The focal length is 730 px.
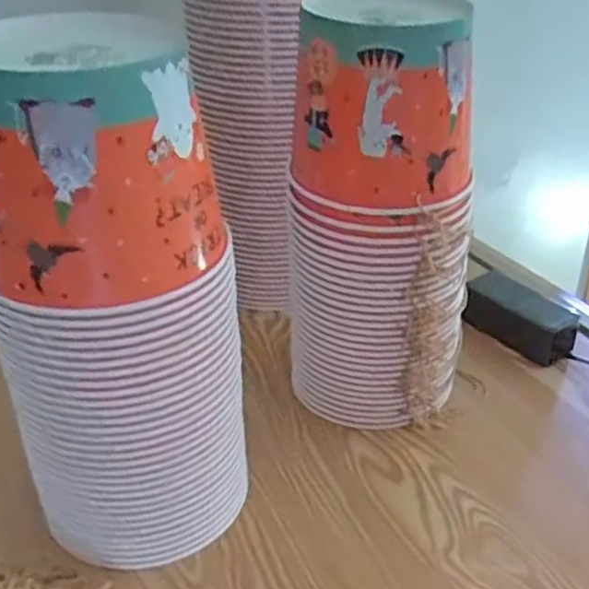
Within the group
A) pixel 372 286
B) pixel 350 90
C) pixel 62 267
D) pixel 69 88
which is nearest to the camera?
pixel 69 88

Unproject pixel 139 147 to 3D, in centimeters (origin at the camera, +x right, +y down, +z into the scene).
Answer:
(-8.4, -8.0, 41.9)

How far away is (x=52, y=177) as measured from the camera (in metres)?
0.410

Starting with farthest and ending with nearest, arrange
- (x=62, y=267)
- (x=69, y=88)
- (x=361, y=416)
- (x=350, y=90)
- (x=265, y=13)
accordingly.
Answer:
(x=265, y=13), (x=361, y=416), (x=350, y=90), (x=62, y=267), (x=69, y=88)

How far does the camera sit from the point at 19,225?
1.411ft

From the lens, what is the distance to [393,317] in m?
0.629

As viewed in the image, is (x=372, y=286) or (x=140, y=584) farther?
(x=372, y=286)

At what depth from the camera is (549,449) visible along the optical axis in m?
0.668

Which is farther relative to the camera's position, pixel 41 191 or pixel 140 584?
pixel 140 584

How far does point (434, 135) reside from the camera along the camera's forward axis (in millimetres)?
559

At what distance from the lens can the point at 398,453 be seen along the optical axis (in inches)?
25.87

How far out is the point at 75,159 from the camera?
1.337 feet

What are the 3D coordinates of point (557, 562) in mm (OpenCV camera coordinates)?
(208, 212, 548)

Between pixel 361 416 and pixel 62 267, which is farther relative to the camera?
pixel 361 416

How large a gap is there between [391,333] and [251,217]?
0.316 metres

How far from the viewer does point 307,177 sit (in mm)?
605

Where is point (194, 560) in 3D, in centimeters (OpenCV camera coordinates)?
(-7.8, 20.8, 56.5)

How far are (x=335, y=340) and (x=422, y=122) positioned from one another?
21.1 centimetres

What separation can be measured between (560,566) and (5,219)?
0.465m

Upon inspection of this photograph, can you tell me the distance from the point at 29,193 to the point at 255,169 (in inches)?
17.96

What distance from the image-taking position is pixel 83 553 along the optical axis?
56.6 cm

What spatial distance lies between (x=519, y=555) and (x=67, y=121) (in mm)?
446

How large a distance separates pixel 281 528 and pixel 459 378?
0.263 m
